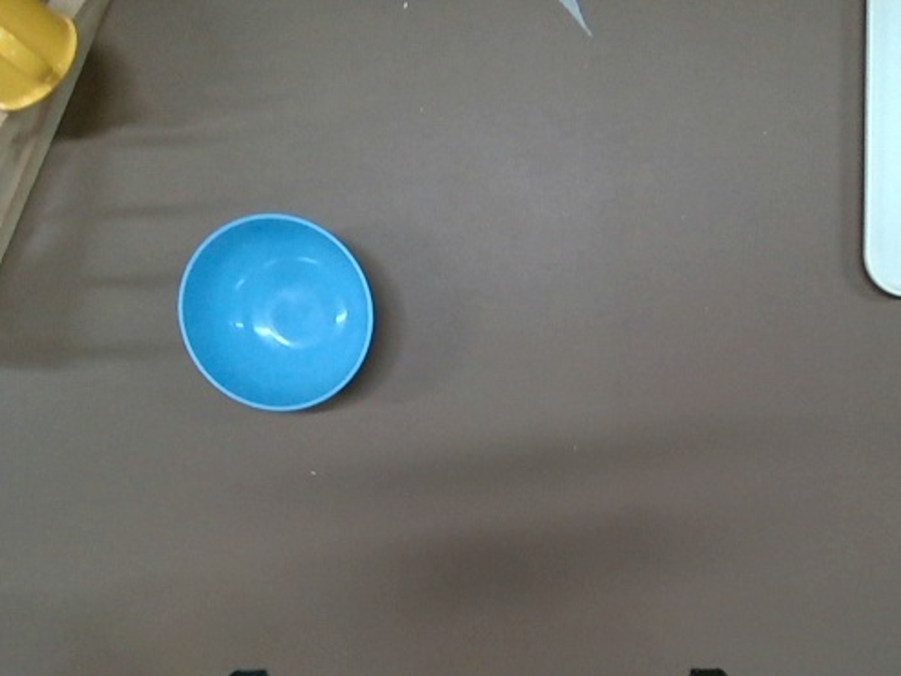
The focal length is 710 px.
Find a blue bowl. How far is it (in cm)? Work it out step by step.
Location: (275, 298)
Edges: (204, 241), (346, 383)
Size in the image = sqrt((346 - 204)^2 + (383 - 241)^2) = 201 px
Physical size: about 13.2 cm
Depth = focal length * physical size / size in the image = 710 * 13.2 / 201 = 46.6 cm
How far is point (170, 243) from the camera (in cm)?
52.3
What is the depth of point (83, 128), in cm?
51.1
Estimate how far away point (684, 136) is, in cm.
51.3
